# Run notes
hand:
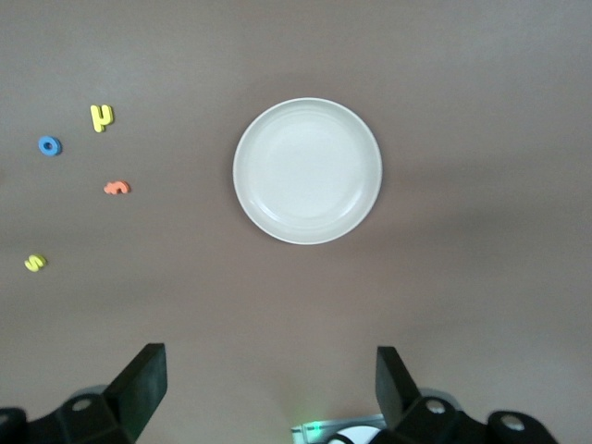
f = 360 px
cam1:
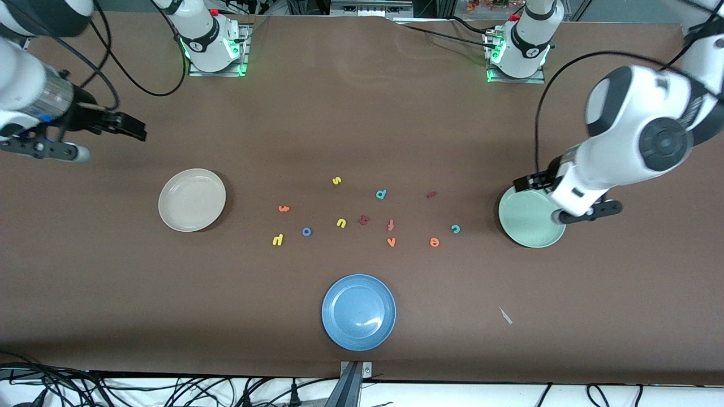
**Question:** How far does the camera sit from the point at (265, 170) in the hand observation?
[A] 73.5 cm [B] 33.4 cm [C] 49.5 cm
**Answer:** [C] 49.5 cm

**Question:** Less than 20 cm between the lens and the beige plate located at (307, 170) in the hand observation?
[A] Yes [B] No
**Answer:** [B] No

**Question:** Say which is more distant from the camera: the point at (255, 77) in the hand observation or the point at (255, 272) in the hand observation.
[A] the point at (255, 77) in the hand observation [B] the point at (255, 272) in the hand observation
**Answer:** [B] the point at (255, 272) in the hand observation

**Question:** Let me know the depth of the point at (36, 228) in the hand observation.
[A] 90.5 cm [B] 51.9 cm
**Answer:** [B] 51.9 cm

